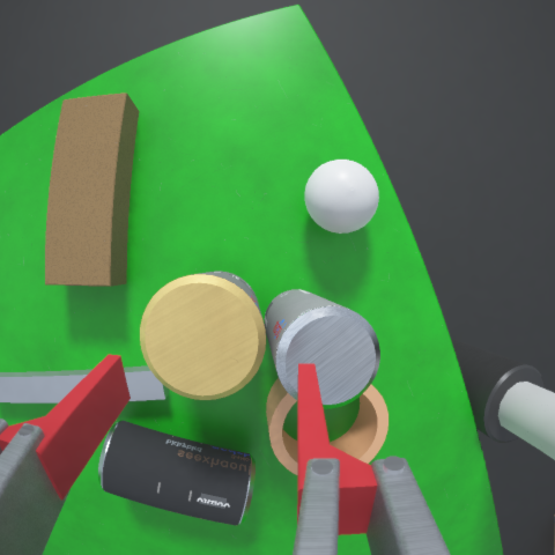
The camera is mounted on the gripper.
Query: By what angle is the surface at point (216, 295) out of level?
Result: 0 deg
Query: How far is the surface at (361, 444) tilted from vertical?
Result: 0 deg
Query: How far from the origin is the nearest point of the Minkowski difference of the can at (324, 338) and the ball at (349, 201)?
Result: 5 cm
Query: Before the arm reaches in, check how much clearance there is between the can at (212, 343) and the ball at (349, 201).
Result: 7 cm
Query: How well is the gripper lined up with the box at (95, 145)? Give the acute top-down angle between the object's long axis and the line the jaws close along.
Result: 89 deg
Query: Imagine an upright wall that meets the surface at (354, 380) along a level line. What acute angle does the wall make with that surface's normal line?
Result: 0 deg
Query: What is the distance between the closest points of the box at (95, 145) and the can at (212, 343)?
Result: 5 cm
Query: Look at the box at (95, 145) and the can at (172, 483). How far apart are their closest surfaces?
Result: 11 cm
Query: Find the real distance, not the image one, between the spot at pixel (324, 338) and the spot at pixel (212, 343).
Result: 6 cm
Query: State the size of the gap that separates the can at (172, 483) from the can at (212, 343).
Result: 8 cm
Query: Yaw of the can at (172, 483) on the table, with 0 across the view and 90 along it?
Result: 15 deg
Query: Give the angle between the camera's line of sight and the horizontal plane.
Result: 85 deg
